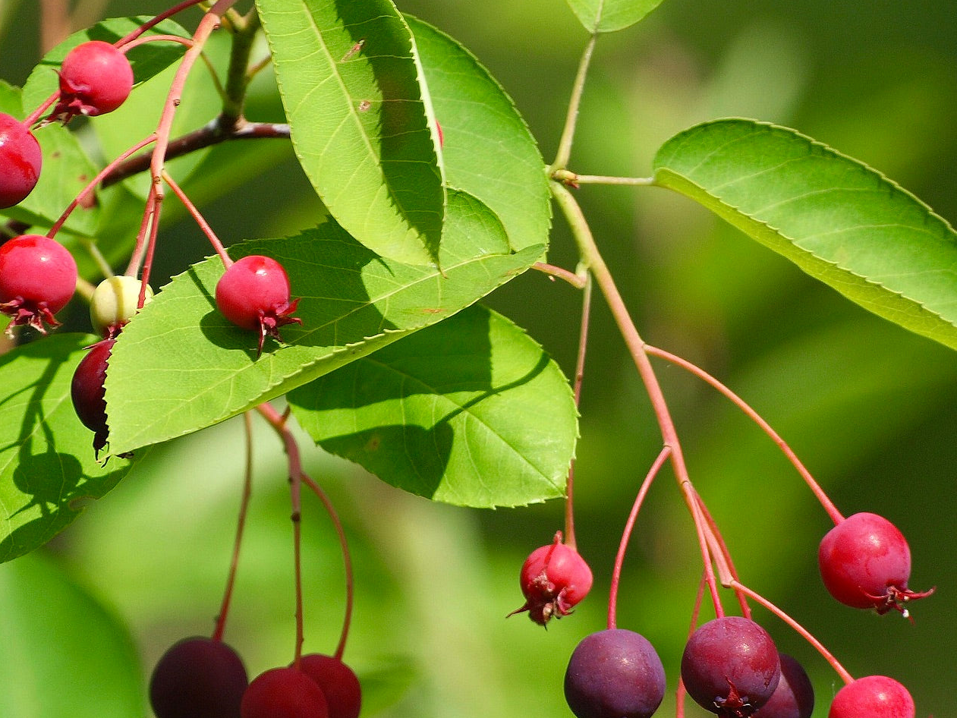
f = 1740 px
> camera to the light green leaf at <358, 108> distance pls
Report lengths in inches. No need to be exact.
6 in.
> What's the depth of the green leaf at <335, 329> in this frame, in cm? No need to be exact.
17 cm.
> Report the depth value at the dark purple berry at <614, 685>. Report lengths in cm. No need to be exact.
17 cm.
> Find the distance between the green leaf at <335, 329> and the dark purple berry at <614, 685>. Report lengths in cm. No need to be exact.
5 cm.
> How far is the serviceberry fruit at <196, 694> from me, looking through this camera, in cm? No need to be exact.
20 cm.
